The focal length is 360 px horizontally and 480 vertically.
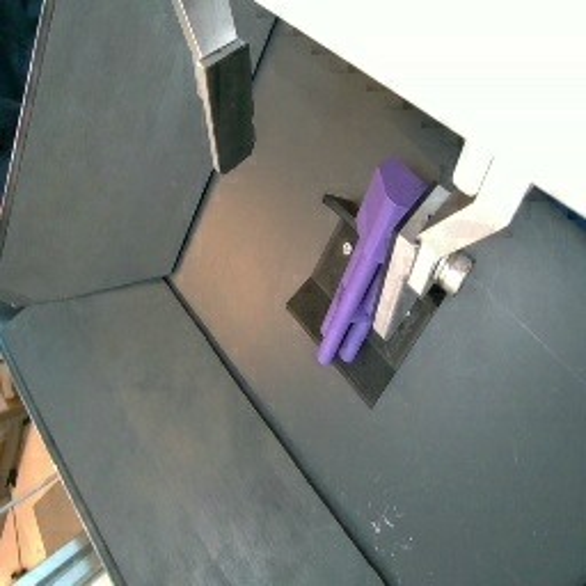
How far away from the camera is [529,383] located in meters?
0.317

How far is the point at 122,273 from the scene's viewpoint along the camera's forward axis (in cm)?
50.0

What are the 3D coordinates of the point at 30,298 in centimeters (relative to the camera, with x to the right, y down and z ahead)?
(-35.4, 0.6, 49.1)

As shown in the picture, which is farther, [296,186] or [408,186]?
[296,186]

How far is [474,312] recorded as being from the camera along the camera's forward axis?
0.333 m

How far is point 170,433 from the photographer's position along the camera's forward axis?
1.442 ft

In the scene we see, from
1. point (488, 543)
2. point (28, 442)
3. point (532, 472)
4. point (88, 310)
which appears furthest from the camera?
point (28, 442)

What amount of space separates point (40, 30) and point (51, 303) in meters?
0.263

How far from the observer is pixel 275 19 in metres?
0.405

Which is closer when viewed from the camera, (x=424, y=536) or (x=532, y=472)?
(x=532, y=472)

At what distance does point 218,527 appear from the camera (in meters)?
0.404

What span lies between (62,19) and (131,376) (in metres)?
0.314

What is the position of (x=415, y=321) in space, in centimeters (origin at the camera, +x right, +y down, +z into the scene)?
(12.8, 2.1, 35.2)

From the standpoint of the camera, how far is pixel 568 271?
0.974 feet

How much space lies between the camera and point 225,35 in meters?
0.132

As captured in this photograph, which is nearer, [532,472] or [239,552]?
[532,472]

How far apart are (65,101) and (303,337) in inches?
13.39

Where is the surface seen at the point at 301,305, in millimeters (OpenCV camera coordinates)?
(16, 10, 388)

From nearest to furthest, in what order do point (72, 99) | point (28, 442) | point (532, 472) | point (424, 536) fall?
point (532, 472) → point (424, 536) → point (72, 99) → point (28, 442)

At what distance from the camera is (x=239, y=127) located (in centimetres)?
15.0

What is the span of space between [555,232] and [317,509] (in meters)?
0.317

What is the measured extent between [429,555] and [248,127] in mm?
378

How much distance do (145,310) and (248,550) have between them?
27.3 cm
